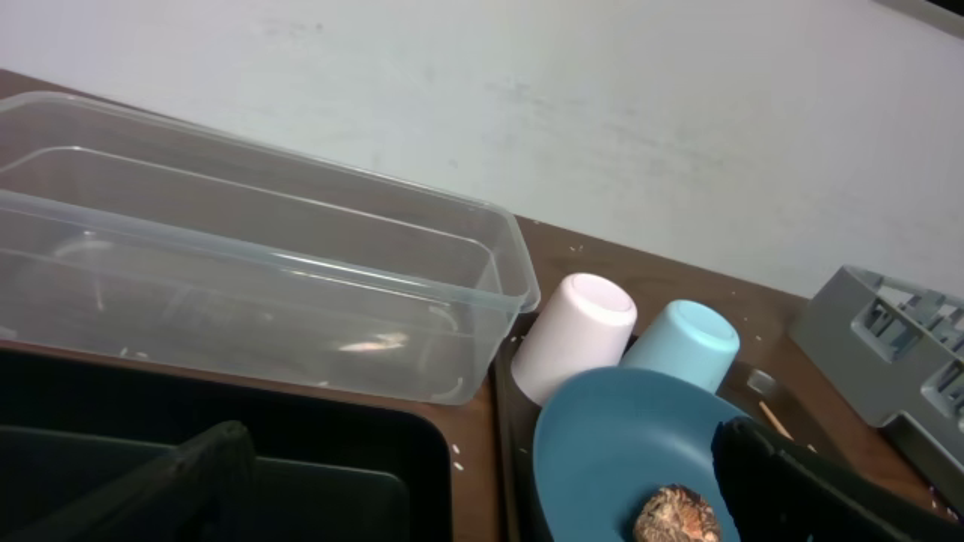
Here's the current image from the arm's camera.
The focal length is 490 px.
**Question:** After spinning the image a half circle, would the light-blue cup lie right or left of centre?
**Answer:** Left.

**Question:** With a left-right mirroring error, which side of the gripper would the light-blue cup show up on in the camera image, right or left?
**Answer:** Left.

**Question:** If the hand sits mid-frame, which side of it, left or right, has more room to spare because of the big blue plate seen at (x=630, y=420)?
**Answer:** Left.

